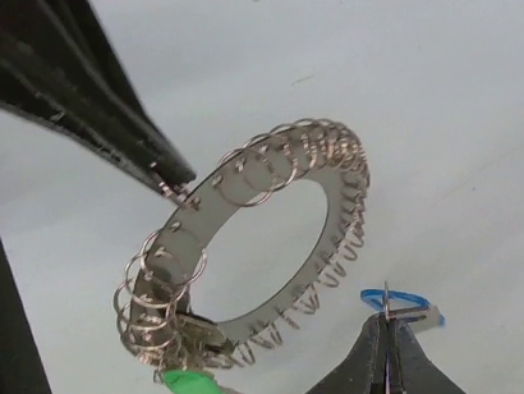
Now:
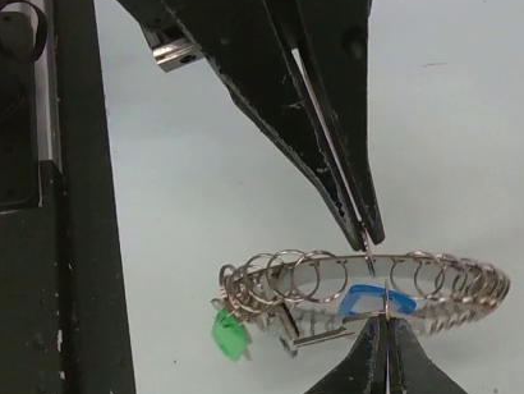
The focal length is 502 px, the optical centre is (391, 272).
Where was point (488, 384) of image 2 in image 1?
hidden
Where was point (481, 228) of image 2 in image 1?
[375, 224]
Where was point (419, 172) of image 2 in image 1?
[306, 186]
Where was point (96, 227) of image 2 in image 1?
[9, 325]
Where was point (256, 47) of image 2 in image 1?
moved
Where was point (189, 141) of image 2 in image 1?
[79, 219]
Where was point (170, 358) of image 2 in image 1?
out of view
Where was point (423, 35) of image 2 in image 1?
[285, 51]
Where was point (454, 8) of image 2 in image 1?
[310, 16]
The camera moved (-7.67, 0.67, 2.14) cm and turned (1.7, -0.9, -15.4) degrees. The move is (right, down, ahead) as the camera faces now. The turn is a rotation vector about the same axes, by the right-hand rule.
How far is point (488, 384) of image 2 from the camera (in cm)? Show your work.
Match in image 1: hidden, so can't triangulate
Depth by eye: about 38.3 cm
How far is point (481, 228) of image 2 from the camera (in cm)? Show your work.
Match in image 1: (375, 224)
Lens distortion: small
Without the rotation = (375, 224) rotated by (-1.7, 0.9, 15.4) degrees = (394, 237)
Disparity in x = 394 - 481 = -87 px
Pixels from centre = 394 - 391 = 3 px
Depth = (focal length * move right - pixels from centre * move ahead) / disparity = (502 * (-7.67) - 3 * 2.14) / (-87) = (-3850.34 - 6.42) / (-87) = -3856.76 / (-87) = 44.3 cm
